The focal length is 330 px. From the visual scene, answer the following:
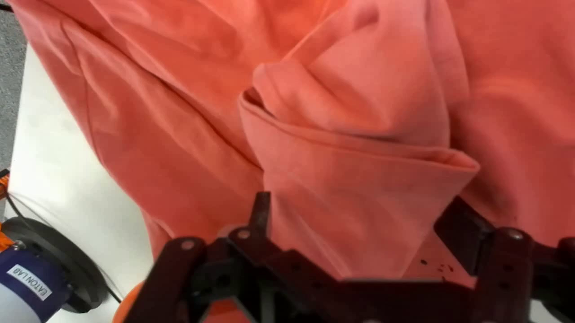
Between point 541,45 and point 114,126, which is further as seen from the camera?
point 114,126

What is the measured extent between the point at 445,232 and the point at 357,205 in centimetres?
4.3

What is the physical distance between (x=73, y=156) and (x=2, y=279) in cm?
19.3

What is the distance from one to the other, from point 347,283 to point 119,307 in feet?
1.220

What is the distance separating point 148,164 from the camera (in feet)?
0.803

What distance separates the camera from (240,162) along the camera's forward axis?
22.5 cm

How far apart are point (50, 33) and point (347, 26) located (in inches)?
7.70

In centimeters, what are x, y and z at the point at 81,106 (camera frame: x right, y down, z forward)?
(-14.7, -3.9, 23.4)

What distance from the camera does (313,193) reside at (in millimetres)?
148

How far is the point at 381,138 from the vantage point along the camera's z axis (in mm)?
132

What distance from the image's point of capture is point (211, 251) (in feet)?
0.377

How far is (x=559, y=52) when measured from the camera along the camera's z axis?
0.408 ft

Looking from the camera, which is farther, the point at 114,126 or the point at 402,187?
the point at 114,126

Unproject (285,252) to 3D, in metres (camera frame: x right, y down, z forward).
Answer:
(-0.001, 0.027, 0.100)

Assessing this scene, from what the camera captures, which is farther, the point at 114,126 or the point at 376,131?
the point at 114,126

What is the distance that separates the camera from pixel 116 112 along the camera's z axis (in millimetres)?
231

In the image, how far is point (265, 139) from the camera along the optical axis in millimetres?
152
